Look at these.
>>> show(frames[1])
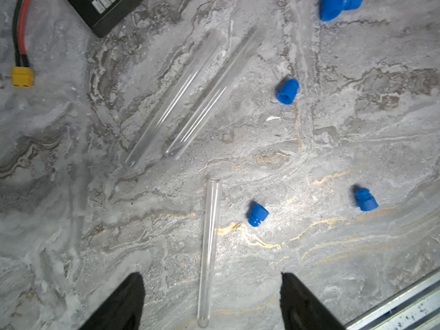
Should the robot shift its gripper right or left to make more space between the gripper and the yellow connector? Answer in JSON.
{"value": "right"}
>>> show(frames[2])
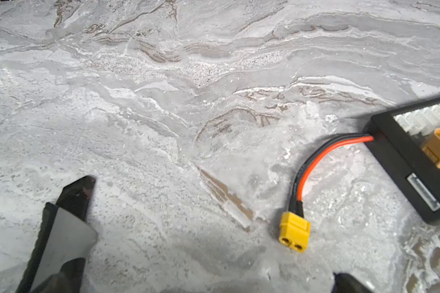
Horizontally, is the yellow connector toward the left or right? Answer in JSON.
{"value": "right"}
